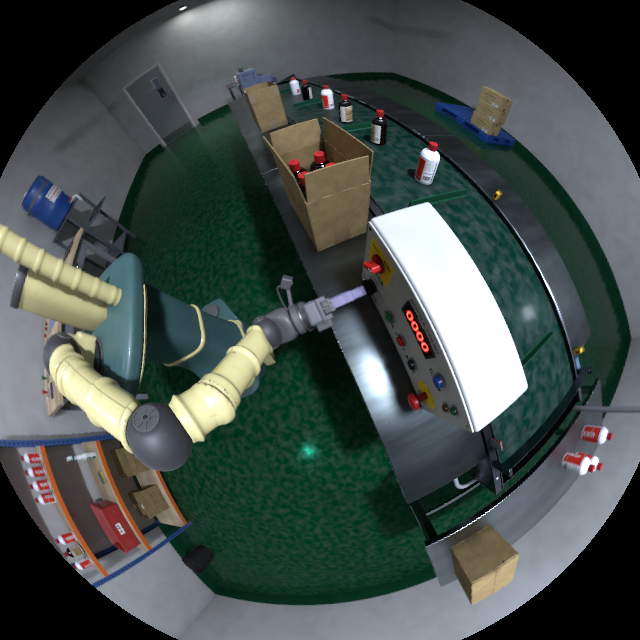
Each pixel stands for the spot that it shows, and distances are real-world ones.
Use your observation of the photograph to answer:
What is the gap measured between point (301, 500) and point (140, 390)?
165.5 centimetres

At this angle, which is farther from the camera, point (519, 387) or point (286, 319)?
point (286, 319)

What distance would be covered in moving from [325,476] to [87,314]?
1.408 m

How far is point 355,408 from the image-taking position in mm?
1158

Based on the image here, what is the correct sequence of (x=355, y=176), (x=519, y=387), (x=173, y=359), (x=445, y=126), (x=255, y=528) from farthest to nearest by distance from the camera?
(x=445, y=126) → (x=255, y=528) → (x=173, y=359) → (x=355, y=176) → (x=519, y=387)

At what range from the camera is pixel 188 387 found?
1.314 metres

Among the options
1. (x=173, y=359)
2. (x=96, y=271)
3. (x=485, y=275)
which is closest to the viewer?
(x=485, y=275)

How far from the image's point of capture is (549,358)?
1.339 feet

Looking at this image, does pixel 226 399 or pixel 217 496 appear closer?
pixel 226 399

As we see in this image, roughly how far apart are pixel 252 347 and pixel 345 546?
1.715 meters

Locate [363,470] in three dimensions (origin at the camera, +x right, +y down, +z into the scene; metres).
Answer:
(0.268, 0.929, 1.053)

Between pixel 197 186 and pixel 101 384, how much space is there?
2.668m

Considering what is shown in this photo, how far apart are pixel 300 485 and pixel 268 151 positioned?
6.240ft

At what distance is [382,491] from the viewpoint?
39.19 inches

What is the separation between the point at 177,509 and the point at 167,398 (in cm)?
107.2

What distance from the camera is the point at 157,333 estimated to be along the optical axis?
50.6cm

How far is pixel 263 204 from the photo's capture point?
5.310ft

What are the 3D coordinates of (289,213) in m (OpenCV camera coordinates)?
(-0.101, -0.352, 0.631)

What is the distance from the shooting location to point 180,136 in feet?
8.940

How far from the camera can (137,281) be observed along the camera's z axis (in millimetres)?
373

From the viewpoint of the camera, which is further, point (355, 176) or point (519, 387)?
point (355, 176)

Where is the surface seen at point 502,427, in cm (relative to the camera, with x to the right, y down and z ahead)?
(53.8, 31.7, 39.7)

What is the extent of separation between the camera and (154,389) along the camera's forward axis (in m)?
1.348
